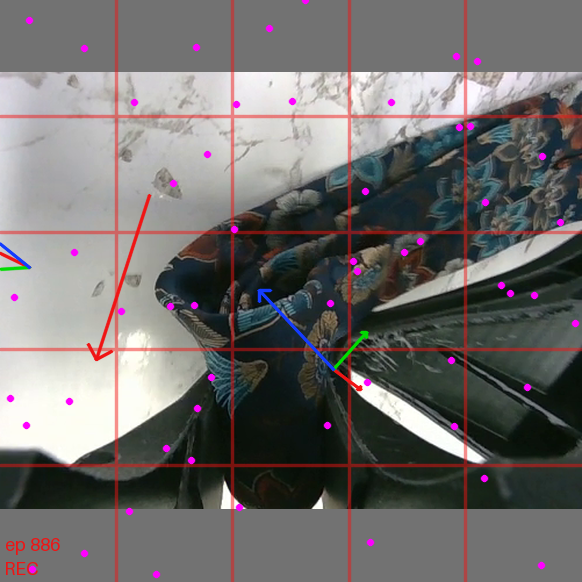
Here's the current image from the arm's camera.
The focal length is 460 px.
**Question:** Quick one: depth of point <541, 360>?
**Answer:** 147 mm

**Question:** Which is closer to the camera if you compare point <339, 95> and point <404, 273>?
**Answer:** point <339, 95>

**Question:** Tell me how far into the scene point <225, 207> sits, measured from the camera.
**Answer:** 162 mm

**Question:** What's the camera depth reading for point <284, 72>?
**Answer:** 157 mm

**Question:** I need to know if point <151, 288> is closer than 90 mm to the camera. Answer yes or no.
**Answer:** no

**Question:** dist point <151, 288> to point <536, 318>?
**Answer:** 126 mm

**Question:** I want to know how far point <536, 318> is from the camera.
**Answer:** 144 mm

